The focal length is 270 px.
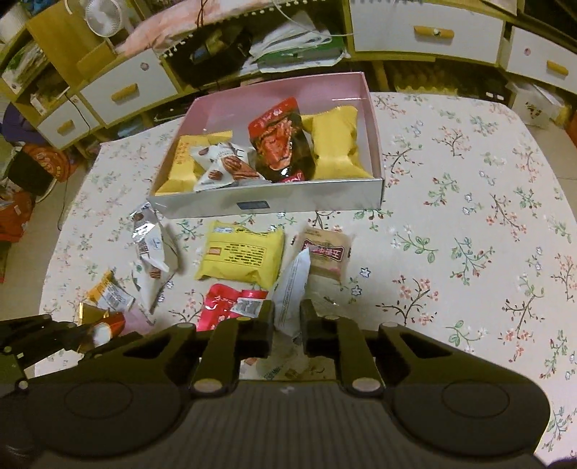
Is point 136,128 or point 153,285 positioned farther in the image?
point 136,128

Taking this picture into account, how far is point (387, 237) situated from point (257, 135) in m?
0.206

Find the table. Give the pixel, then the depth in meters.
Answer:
(468,235), 0.216 meters

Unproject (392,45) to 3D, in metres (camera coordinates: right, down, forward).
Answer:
(0.291, -0.547, 0.546)

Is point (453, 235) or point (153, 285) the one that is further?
point (153, 285)

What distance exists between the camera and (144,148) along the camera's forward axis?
0.402m

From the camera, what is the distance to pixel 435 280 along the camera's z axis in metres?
0.207

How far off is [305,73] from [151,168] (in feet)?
1.727

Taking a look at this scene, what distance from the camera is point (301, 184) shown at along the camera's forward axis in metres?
0.229

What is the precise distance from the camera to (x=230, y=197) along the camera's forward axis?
257mm

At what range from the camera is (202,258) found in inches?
9.59

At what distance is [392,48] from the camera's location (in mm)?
553

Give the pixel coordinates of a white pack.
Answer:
(292, 288)

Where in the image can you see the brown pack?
(326, 252)

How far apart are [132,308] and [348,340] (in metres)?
0.273

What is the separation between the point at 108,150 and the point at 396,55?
77.1 cm

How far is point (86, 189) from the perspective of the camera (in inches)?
15.71

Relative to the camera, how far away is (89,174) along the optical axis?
0.421 meters

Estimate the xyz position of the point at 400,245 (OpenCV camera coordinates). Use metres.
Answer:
(0.104, 0.000, 0.229)

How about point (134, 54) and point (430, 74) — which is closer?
point (134, 54)
